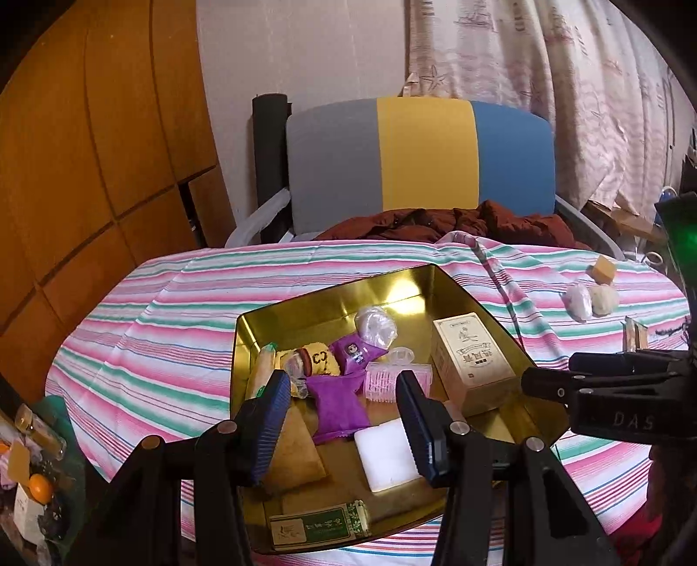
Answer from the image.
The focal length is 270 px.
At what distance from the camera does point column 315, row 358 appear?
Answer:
That's 25.3 cm.
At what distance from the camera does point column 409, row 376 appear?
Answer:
That's 10.8 cm.
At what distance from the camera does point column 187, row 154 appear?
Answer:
That's 95.6 cm.
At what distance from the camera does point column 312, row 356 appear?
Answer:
That's 25.3 cm.
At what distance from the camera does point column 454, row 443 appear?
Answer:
That's 7.0 cm.
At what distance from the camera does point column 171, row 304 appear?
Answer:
That's 45.8 cm.
